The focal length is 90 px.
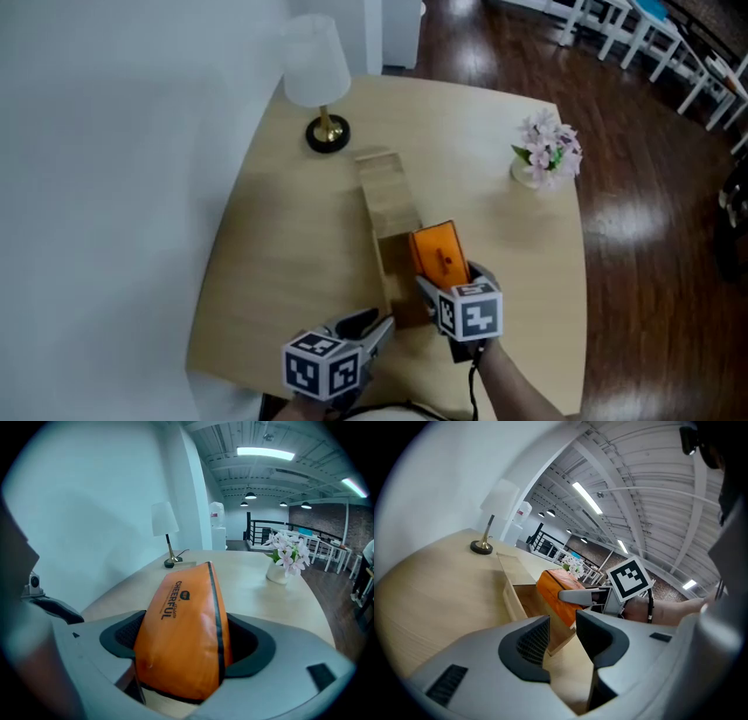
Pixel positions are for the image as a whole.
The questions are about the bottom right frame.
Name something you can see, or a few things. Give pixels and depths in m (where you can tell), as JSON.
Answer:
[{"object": "pack", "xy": [555, 590], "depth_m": 0.209}, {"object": "container", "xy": [514, 590]}]

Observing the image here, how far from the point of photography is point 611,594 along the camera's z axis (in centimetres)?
14.0

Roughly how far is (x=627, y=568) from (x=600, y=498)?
2.363m

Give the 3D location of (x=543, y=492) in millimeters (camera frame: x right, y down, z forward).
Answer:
(-893, -3788, 3462)

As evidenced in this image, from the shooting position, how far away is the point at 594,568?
3888 millimetres

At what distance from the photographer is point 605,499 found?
218.5 centimetres

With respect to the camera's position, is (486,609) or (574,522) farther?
(574,522)

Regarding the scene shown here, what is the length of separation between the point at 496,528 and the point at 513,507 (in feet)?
0.974

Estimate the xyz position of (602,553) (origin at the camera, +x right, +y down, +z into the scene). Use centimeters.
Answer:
(228.6, -85.1, 464.9)

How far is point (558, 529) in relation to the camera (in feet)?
17.102

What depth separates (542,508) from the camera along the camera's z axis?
182.26 inches

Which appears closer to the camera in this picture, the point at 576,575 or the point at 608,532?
the point at 576,575

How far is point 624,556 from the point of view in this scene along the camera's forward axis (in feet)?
13.359

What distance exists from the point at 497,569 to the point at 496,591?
138 mm

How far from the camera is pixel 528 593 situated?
1.030 ft

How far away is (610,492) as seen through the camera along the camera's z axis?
5.887 ft

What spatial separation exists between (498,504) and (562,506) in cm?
487.8

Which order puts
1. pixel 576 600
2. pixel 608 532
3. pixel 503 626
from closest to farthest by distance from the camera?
pixel 503 626, pixel 576 600, pixel 608 532
